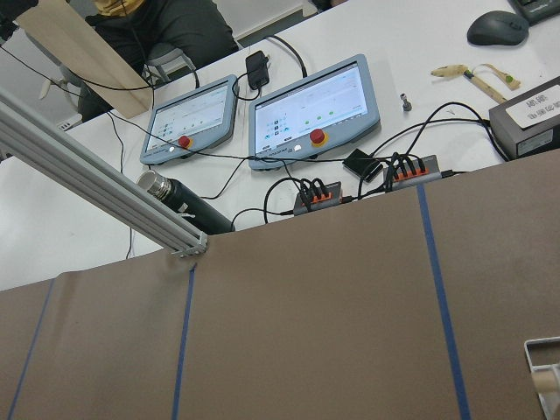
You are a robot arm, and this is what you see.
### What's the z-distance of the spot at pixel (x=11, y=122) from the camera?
0.442 m

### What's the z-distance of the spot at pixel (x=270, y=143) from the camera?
0.892 m

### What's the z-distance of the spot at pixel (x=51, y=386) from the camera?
0.739 m

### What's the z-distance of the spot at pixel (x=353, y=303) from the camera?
0.545 m

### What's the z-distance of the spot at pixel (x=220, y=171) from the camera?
0.970 m

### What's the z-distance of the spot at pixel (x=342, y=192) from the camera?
0.770 m

